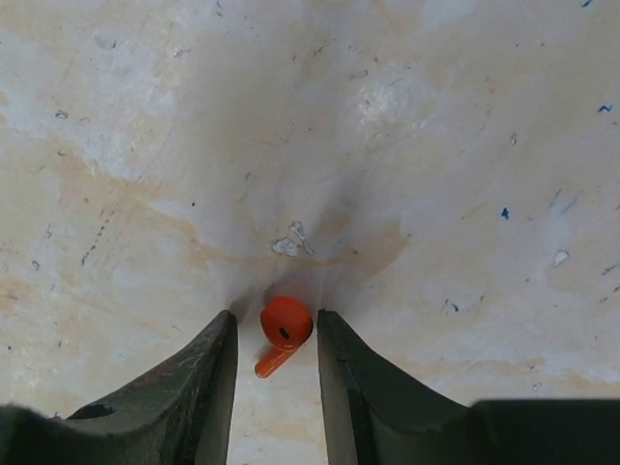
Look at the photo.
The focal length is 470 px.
[INFO] farther from camera (the surface at (496, 176) vs the surface at (560, 356)): the surface at (560, 356)
[INFO] Euclidean distance the surface at (155, 6) to the surface at (496, 176): 96 mm
[INFO] direct distance the surface at (274, 40)–the surface at (560, 356): 143 mm
[INFO] lens-to-surface at (60, 242) distance: 131 mm
[INFO] 3D dist the surface at (227, 386) to the surface at (60, 242): 64 mm
[INFO] the surface at (274, 40) depth (from camera): 111 mm
[INFO] the surface at (155, 6) camera distance: 106 mm
[INFO] the surface at (227, 386) distance from lens: 117 mm
